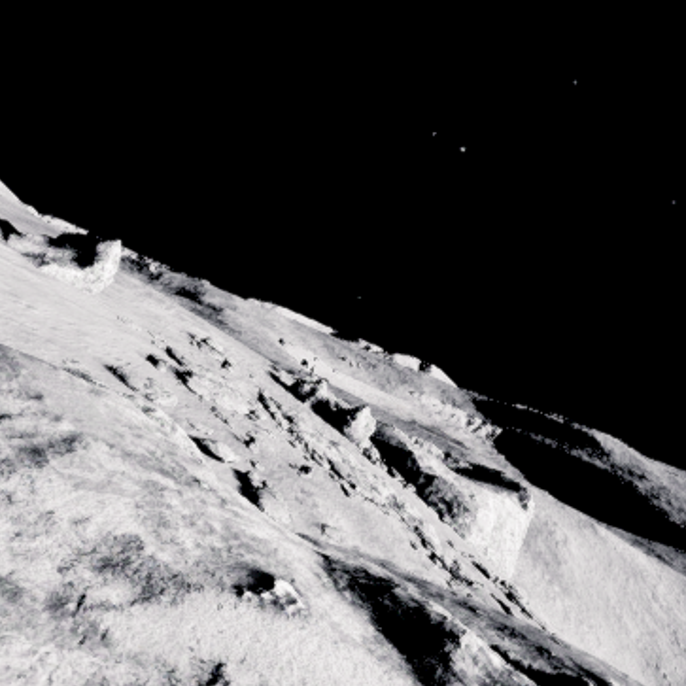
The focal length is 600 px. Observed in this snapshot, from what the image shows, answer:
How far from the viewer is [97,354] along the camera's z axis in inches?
664

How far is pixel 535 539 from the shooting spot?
244 feet

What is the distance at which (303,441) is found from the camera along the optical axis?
2647 centimetres

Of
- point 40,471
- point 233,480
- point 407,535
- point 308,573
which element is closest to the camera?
point 40,471

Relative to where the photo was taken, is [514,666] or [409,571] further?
[409,571]

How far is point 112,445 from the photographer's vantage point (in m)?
8.60

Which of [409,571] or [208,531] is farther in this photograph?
[409,571]

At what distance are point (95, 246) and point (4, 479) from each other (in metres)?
19.0

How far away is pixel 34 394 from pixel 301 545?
4.92 m

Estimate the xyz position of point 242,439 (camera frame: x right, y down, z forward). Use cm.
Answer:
(-327, 315, 1955)

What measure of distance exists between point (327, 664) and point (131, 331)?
60.6 feet

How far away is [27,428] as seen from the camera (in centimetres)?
780

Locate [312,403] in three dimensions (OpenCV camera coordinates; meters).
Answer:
(-2.06, 4.05, 39.97)

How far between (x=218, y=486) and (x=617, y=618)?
7397cm

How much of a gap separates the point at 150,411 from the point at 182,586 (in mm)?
6600

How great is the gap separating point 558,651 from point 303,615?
9.60 meters

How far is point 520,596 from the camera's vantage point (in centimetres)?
3328

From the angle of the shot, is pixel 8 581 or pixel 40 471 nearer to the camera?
pixel 8 581

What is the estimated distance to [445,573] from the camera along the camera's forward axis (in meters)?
23.3

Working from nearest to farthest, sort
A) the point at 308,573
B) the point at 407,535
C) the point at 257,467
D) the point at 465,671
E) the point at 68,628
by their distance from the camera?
the point at 68,628
the point at 465,671
the point at 308,573
the point at 257,467
the point at 407,535

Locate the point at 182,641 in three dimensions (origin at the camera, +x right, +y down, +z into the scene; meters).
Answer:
(-1.45, 2.69, 5.44)

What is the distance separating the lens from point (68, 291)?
843 inches

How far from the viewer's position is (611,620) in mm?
68193
